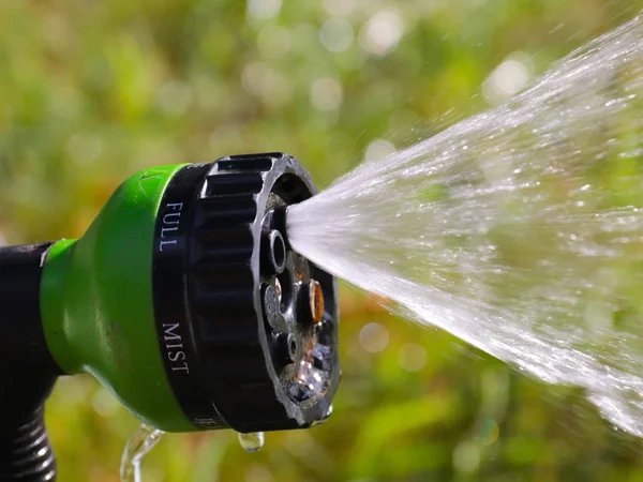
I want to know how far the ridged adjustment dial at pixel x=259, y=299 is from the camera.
30.1 cm
